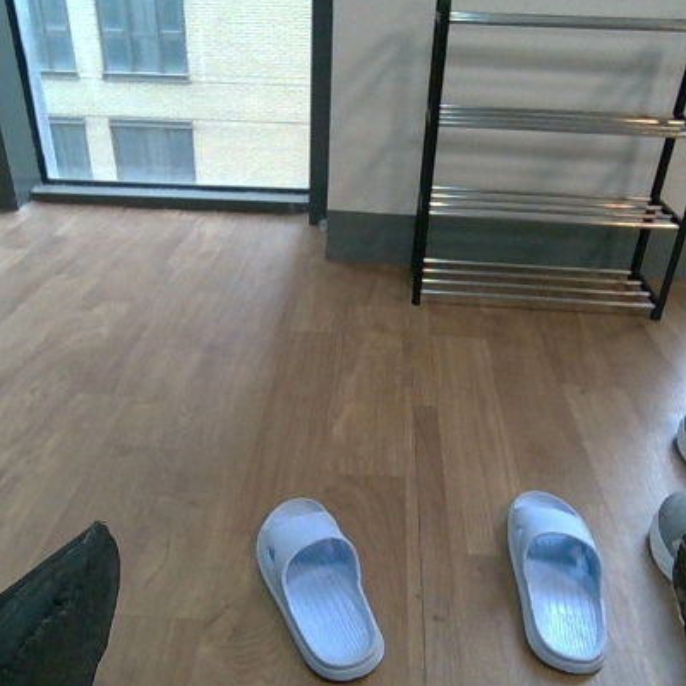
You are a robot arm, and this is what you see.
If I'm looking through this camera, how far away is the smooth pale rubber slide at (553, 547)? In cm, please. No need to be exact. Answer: about 77 cm
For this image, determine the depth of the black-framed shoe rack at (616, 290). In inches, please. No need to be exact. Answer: about 57 in
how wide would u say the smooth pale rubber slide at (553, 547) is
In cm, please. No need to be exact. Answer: about 10 cm
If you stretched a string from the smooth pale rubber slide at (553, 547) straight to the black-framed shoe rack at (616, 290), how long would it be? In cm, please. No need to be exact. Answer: about 86 cm
